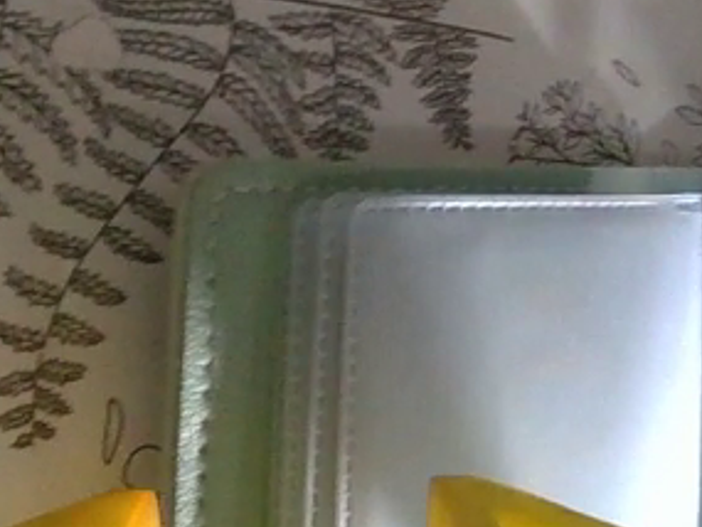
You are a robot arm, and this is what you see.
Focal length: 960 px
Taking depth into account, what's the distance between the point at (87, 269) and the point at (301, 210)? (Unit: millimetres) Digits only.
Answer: 24
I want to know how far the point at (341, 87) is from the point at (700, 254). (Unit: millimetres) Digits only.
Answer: 57
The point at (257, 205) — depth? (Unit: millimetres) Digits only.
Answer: 102
